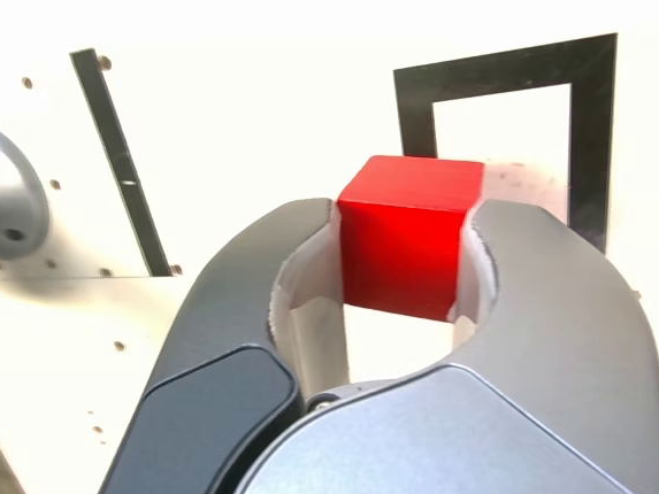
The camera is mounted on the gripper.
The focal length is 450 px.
Q: Hey, which is nearer the camera, the red cube @ column 403, row 257 or the surface at column 534, row 52? Reply in plain English.
A: For the red cube @ column 403, row 257 versus the surface at column 534, row 52, closer to the camera is the red cube @ column 403, row 257.
Q: Can you tell how far the surface at column 121, row 319 is from the camera? Reply in plain English.
A: The distance between the lens and the surface at column 121, row 319 is 0.353 meters.
Q: So how much further back is the surface at column 54, row 254 than the surface at column 255, row 38, then? Reply in plain English.
A: Relative to the camera, the surface at column 54, row 254 is deeper than the surface at column 255, row 38 by 0.111 meters.
Q: does the surface at column 367, row 141 sit further than 0.3 meters away from the lens
(Y/N)
A: N
Q: If I'm looking through this camera, how far away is the surface at column 436, row 13? Reply in plain English.
A: The estimated depth of the surface at column 436, row 13 from the camera is 0.205 meters.
Q: Please report the distance between the lens and the surface at column 260, row 402. Reply in plain English.
A: The camera sees the surface at column 260, row 402 at a depth of 0.066 meters.
